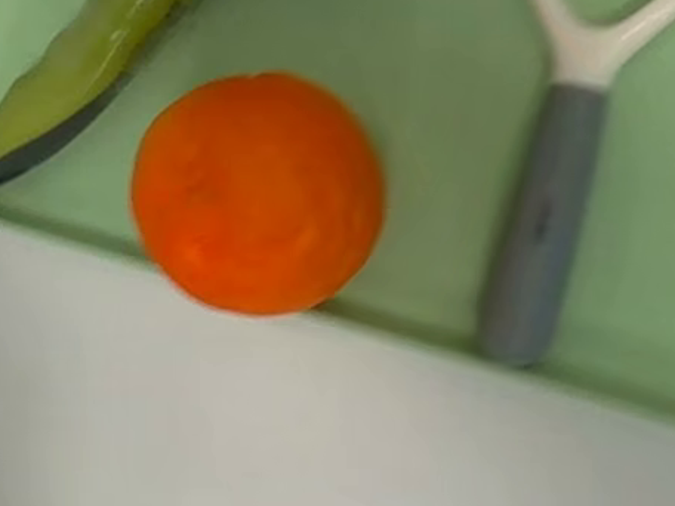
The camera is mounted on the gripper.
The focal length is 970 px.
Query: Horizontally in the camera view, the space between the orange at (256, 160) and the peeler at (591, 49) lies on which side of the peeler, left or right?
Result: Left.
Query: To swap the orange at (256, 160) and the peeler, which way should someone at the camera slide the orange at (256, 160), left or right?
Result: Right.
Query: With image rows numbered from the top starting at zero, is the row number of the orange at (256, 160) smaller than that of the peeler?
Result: No.
